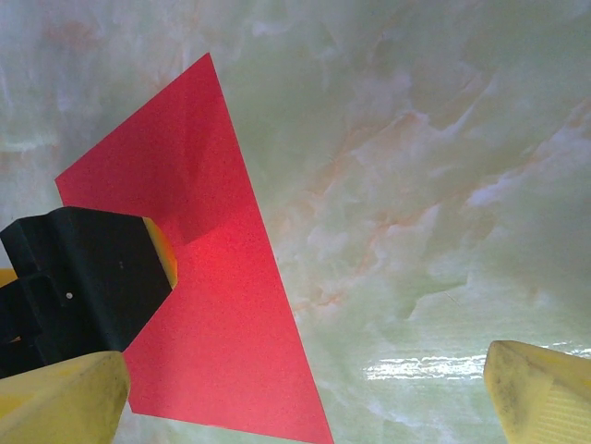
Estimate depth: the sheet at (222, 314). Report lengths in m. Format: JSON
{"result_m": 0.200}

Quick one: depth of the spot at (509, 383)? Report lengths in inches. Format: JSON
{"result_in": 3.3}

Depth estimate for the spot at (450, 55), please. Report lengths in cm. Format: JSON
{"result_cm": 11.2}

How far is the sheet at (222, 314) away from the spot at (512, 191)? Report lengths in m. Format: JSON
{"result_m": 0.153}

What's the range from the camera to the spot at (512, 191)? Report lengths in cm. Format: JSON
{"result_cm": 11.0}

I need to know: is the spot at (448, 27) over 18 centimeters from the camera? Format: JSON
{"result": false}

